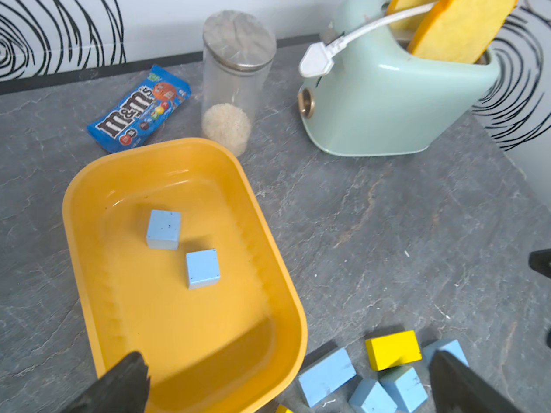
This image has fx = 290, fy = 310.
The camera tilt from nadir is 28°.
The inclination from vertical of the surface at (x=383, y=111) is 1°.
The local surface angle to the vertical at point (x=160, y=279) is 89°.
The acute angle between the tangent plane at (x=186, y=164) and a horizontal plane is 83°.
